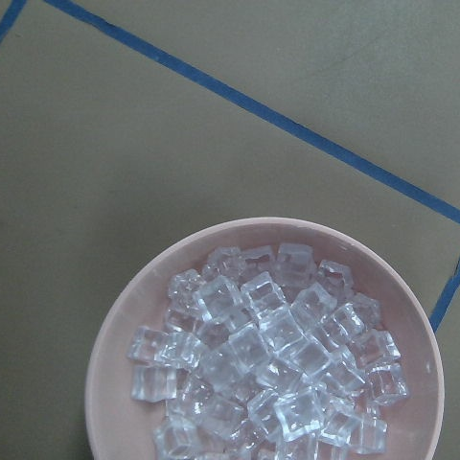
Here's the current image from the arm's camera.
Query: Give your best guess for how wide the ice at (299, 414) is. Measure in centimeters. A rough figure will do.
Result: 3 centimeters
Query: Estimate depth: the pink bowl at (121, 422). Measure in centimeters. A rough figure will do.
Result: 28 centimeters
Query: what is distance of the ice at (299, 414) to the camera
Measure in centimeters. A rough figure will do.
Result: 29 centimeters
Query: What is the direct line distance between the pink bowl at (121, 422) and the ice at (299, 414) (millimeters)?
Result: 113 millimeters
